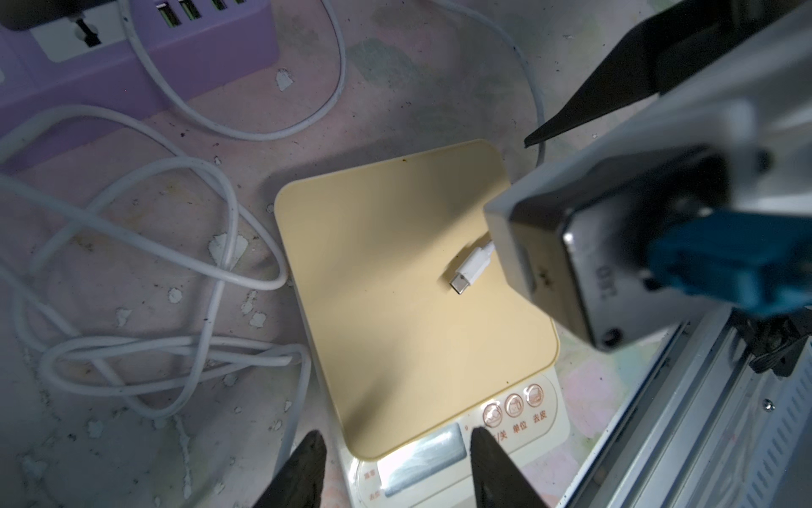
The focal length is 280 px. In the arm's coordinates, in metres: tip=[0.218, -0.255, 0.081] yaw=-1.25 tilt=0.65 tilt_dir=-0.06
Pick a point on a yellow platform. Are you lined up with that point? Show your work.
Yellow platform: pixel (408, 299)
Going straight down, the gripper lands at: (376, 402)
Error right in the picture ≈ 0.015 m
Error up in the picture ≈ 0.043 m
Picture right, in the arm's axes = (cos(yaw), sin(yaw)) = (cos(-1.25), sin(-1.25)) = (0.315, -0.949)
Picture up, in the arm's axes = (-sin(yaw), cos(yaw)) = (0.949, 0.315)
Move = error right × picture right + error up × picture up = 0.015 × (0.315, -0.949) + 0.043 × (0.949, 0.315) = (0.046, -0.001) m
New position = tip + move = (0.218, -0.255) + (0.046, -0.001) = (0.264, -0.256) m
Length of the move = √(0.046² + (-0.001)²) = 0.046 m
Lined up (within 0.02 m)? 0.046 ≥ 0.02, so no
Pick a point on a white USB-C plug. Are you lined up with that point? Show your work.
White USB-C plug: pixel (467, 268)
Going straight down, the gripper lands at: (376, 402)
Error right in the picture ≈ 0.045 m
Error up in the picture ≈ 0.058 m
Picture right, in the arm's axes = (cos(yaw), sin(yaw)) = (cos(-1.25), sin(-1.25)) = (0.315, -0.949)
Picture up, in the arm's axes = (-sin(yaw), cos(yaw)) = (0.949, 0.315)
Move = error right × picture right + error up × picture up = 0.045 × (0.315, -0.949) + 0.058 × (0.949, 0.315) = (0.069, -0.024) m
New position = tip + move = (0.218, -0.255) + (0.069, -0.024) = (0.287, -0.279) m
Length of the move = √(0.069² + (-0.024)²) = 0.073 m
Lined up (within 0.02 m)? 0.073 ≥ 0.02, so no
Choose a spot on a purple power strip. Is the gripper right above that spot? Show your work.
Purple power strip: pixel (131, 57)
Going straight down, the gripper lands at: (376, 402)
Error right in the picture ≈ -0.103 m
Error up in the picture ≈ 0.137 m
Picture right, in the arm's axes = (cos(yaw), sin(yaw)) = (cos(-1.25), sin(-1.25)) = (0.315, -0.949)
Picture up, in the arm's axes = (-sin(yaw), cos(yaw)) = (0.949, 0.315)
Move = error right × picture right + error up × picture up = -0.103 × (0.315, -0.949) + 0.137 × (0.949, 0.315) = (0.098, 0.141) m
New position = tip + move = (0.218, -0.255) + (0.098, 0.141) = (0.316, -0.114) m
Length of the move = √(0.098² + 0.141²) = 0.172 m
Lined up (within 0.02 m)? 0.172 ≥ 0.02, so no
